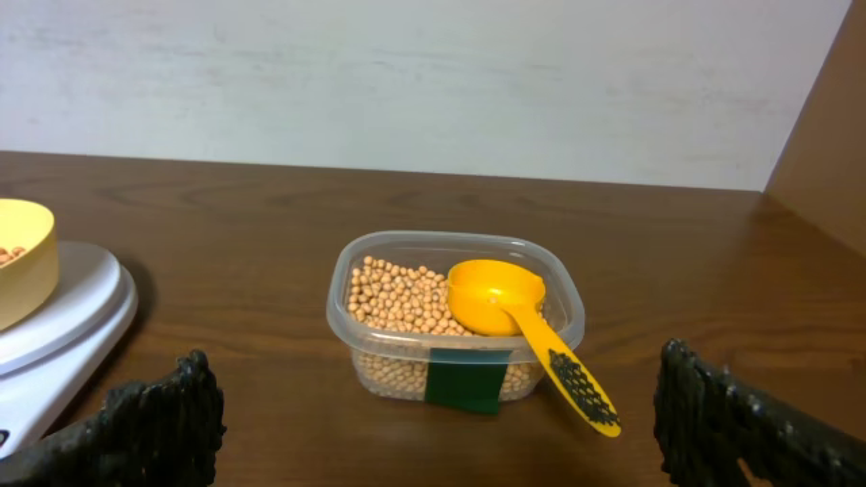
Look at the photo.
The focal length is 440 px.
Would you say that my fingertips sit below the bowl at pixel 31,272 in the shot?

Yes

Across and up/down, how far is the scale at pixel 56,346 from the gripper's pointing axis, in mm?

Left 228 millimeters / down 98 millimeters

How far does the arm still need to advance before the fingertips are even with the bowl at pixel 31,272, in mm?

160 millimeters

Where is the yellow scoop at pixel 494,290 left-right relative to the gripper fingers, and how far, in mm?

Right 42 millimeters

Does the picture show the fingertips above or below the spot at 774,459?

Above

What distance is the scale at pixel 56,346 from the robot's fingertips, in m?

0.286 meters

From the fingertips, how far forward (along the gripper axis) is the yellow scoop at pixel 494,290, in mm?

176 millimeters

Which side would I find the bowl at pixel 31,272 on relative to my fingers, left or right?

Left

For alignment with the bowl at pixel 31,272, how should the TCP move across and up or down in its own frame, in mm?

Left 244 millimeters / down 57 millimeters

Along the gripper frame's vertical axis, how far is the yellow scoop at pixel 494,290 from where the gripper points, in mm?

Down 77 millimeters

